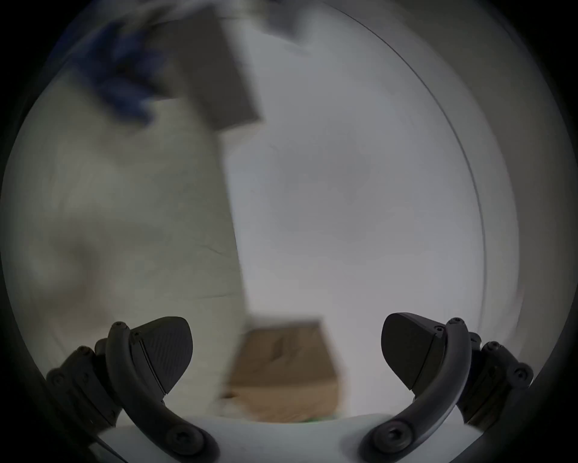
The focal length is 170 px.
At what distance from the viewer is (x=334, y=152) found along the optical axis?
1.122 meters

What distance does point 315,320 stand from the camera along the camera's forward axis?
1.038 m

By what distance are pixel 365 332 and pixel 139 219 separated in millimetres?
1382

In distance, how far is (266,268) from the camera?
107.9 cm

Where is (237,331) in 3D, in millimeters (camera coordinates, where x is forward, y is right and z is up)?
(988, -349, -667)

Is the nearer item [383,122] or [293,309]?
[293,309]

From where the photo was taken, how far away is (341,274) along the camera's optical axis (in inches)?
42.16

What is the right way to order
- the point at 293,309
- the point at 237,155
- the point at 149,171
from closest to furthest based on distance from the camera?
the point at 149,171 → the point at 293,309 → the point at 237,155

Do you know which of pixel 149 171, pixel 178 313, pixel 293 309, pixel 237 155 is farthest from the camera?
pixel 237 155

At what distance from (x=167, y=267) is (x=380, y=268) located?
47.37 inches

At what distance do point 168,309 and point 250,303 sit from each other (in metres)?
0.725

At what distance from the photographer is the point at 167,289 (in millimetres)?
388

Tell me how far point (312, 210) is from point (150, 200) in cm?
91.5

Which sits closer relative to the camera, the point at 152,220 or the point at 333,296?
the point at 152,220

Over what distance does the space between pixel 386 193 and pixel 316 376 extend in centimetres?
121.9

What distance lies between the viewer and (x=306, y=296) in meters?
1.057

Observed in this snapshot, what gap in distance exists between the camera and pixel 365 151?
1122 mm

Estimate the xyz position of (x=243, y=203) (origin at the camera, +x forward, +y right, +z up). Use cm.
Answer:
(110.5, -30.5, 18.7)

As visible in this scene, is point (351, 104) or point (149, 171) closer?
point (149, 171)

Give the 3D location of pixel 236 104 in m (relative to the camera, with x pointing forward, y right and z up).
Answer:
(0.863, -0.338, 0.811)

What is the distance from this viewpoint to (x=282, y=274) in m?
1.074

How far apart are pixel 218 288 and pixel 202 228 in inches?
12.68

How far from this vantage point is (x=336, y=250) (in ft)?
3.555
